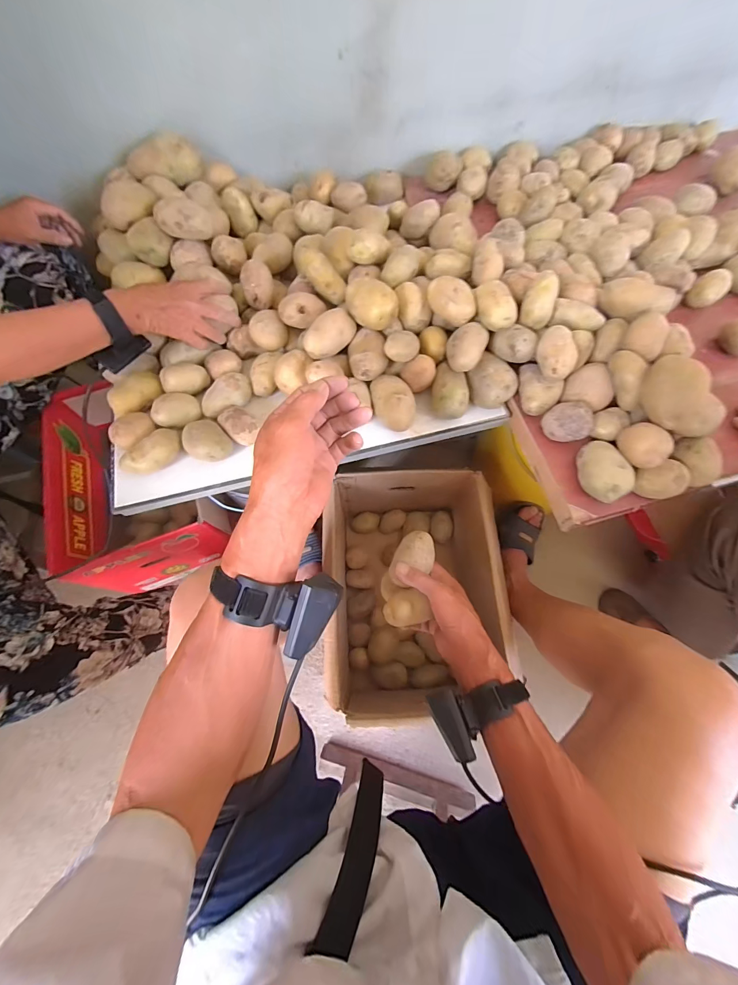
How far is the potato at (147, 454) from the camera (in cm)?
50.9
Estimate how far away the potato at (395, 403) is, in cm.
53.7
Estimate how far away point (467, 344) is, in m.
0.49
